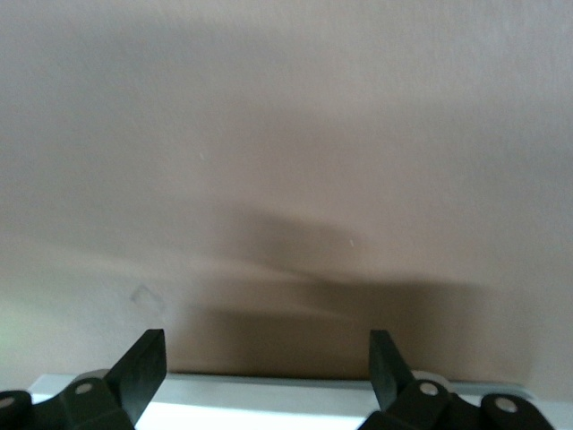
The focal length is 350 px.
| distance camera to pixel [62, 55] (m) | 0.176 |
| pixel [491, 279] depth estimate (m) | 0.196 |
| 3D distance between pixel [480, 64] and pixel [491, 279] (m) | 0.117 |
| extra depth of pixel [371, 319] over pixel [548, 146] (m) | 0.064 |
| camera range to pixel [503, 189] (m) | 0.172 |
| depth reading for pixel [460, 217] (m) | 0.182 |
